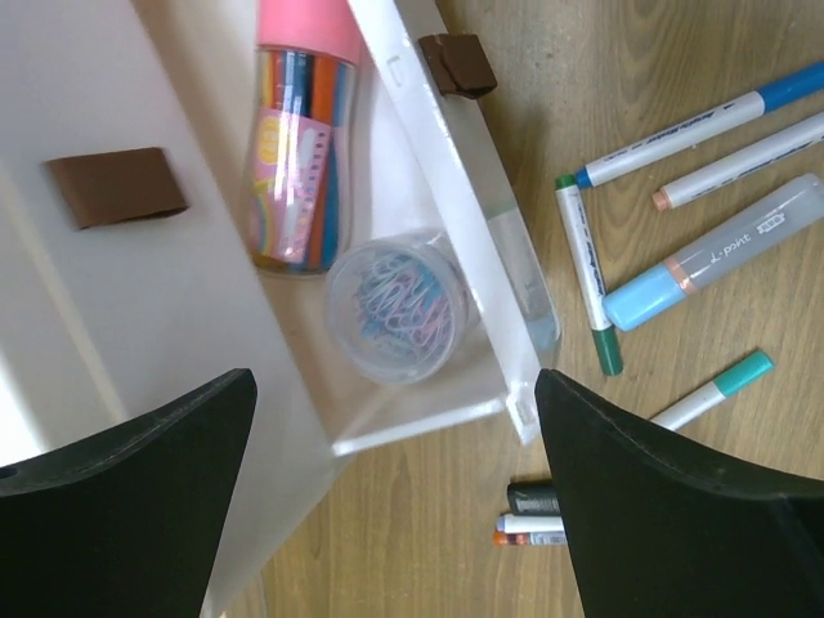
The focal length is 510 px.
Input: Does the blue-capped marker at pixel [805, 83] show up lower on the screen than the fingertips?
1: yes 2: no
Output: 2
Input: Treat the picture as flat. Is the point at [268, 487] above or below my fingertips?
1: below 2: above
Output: 1
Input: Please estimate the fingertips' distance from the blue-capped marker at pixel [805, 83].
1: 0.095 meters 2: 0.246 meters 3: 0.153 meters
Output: 2
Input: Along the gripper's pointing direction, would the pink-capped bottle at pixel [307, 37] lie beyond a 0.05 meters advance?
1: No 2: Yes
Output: 2
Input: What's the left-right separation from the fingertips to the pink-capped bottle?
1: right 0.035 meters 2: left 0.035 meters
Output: 2
